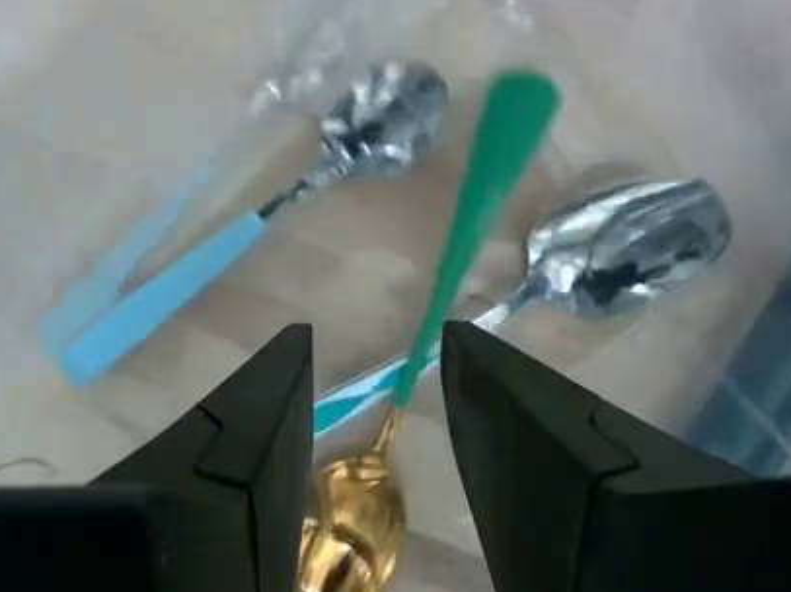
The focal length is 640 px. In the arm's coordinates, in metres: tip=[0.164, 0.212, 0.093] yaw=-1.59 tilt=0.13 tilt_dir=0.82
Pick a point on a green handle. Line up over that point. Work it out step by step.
Green handle: at (476, 222)
Going straight down, the gripper lands at: (393, 220)
Gap right in the image ≈ 0.027 m
Gap up in the image ≈ 0.000 m
Image right, in the arm's axes = (cos(yaw), sin(yaw)) = (cos(-1.59), sin(-1.59)) = (-0.019, -1.000)
Image up, in the arm's axes = (-sin(yaw), cos(yaw)) = (1.000, -0.019)
Move = gap right * image right + gap up * image up = 0.027 * (-0.019, -1.000) + 0.000 * (1.000, -0.019) = (-0.001, -0.027) m
Target = tip + move = (0.164, 0.212) + (-0.001, -0.027) = (0.163, 0.185) m
Length of the move = sqrt((-0.001)^2 + (-0.027)^2) = 0.027 m
Lined up already (within 0.02 m)? 0.027 >= 0.02, so no
